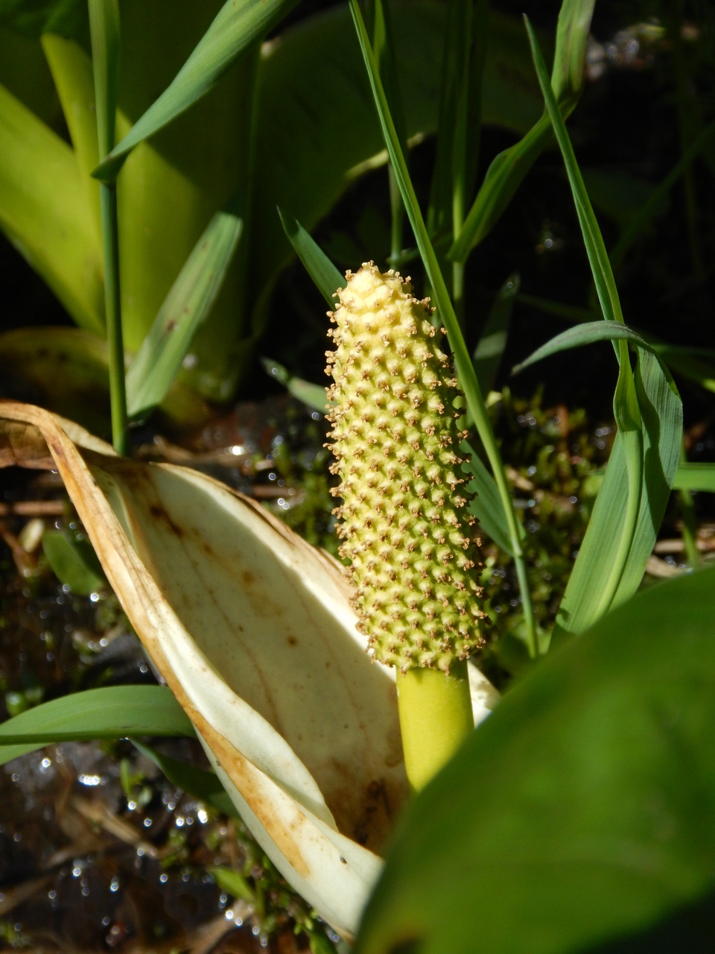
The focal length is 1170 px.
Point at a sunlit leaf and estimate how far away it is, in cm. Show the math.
Location: (182, 313)
Opposite edges: (131, 416), (235, 210)
Span in pixels = sqrt((235 - 131)**2 + (416 - 210)**2) = 231 px
Physical span ~ 6.2 cm
Depth = focal length * physical span / span in pixels = 1170 * 6.2 / 231 = 31.4 cm
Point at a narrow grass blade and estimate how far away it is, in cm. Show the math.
Location: (634, 438)
Opposite edges: (524, 18), (629, 595)
Span in pixels = sqrt((629 - 524)**2 + (595 - 18)**2) = 586 px
Physical span ~ 12.4 cm
Depth = focal length * physical span / span in pixels = 1170 * 12.4 / 586 = 24.8 cm
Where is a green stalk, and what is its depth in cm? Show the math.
Location: (433, 718)
Opposite edges: (418, 791), (442, 671)
Span in pixels = sqrt((442 - 418)**2 + (791 - 671)**2) = 122 px
Physical span ~ 2.6 cm
Depth = focal length * physical span / span in pixels = 1170 * 2.6 / 122 = 24.9 cm
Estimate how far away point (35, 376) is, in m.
0.377
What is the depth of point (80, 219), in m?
0.349
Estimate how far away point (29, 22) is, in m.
0.281
